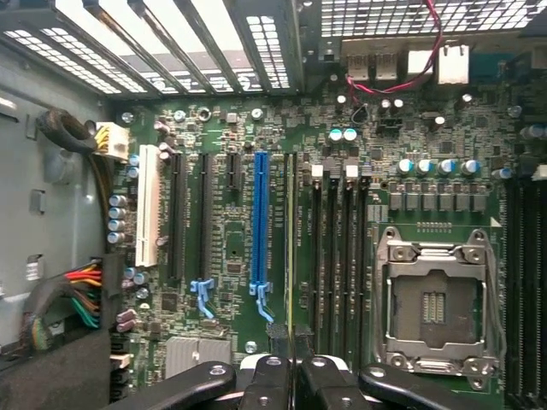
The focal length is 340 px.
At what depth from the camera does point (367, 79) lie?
0.219 metres

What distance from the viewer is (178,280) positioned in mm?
247

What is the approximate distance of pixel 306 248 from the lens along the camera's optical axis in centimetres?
23.5

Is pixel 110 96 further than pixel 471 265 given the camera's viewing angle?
Yes

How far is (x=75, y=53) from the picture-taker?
18.5cm

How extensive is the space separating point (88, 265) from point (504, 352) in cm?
27.7

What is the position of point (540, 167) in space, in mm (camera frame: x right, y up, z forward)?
(160, 25, 199)

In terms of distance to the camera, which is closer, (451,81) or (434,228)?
(451,81)

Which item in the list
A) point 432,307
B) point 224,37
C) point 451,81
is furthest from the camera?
point 432,307

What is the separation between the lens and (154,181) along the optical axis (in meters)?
0.244

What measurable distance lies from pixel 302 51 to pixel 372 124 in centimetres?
6.8

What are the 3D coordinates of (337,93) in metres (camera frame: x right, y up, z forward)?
(0.045, 0.081, 0.236)

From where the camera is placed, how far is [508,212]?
21.7cm

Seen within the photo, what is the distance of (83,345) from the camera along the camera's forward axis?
0.202 metres

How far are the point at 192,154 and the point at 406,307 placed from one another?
0.604 feet

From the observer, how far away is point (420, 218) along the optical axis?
0.739ft

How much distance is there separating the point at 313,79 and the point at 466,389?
0.764 ft

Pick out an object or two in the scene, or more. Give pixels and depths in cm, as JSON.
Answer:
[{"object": "motherboard", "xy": [229, 248], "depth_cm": 24.3}]
